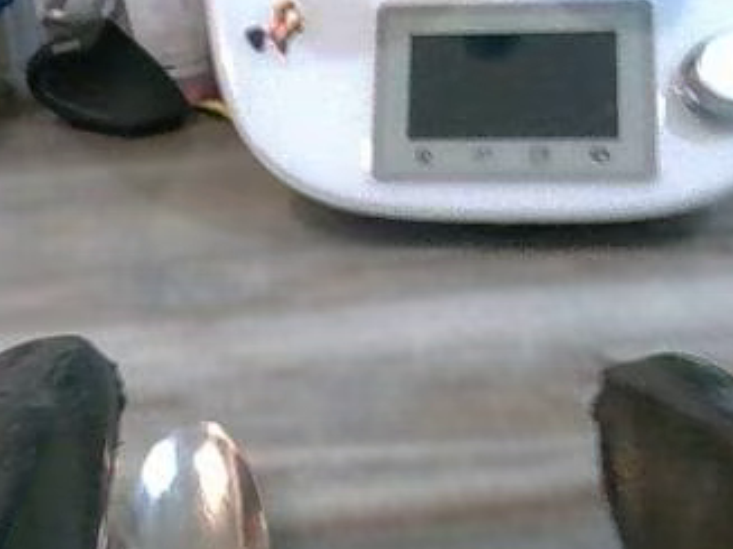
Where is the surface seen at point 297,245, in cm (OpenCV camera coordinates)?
(-3.3, -1.3, 42.0)

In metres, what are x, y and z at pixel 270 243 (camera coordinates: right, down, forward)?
(-0.045, -0.014, 0.424)

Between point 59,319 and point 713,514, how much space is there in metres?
0.32

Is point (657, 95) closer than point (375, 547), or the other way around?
point (375, 547)

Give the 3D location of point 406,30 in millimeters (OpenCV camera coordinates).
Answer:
(17, -107, 418)

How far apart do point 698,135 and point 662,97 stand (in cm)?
2.2

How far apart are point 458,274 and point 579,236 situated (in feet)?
0.22

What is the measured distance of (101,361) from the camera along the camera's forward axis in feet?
0.32

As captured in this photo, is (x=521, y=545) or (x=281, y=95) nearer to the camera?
(x=521, y=545)

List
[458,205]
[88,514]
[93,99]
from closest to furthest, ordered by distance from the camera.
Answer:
1. [88,514]
2. [458,205]
3. [93,99]

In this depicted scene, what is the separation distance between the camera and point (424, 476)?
263 millimetres

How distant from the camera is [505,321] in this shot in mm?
350

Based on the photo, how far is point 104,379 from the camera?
96mm

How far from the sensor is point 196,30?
0.62m

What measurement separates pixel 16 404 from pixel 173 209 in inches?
15.69

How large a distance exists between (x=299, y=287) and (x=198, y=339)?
5.6cm

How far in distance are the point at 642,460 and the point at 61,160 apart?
50.6 cm

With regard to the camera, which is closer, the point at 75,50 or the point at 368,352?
the point at 368,352

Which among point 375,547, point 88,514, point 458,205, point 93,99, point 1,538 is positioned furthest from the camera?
point 93,99

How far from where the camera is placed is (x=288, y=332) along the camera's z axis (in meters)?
0.34

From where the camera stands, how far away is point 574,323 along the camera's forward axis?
0.35m

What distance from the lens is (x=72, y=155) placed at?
55.4cm

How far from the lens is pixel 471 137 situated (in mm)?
404
